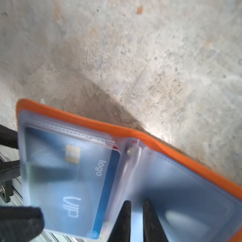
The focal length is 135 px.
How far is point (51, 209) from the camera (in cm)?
9.9
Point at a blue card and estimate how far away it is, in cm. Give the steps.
Position in the image: (65, 184)
Edge pixels: (22, 173), (108, 196)
Span in pixels = sqrt((108 - 22)^2 + (196 - 173)^2) = 89 px
Physical span: about 5.8 cm
Depth = focal length * physical span / span in pixels = 135 * 5.8 / 89 = 8.8 cm
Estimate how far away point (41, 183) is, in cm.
8.9
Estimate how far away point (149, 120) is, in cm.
8.4
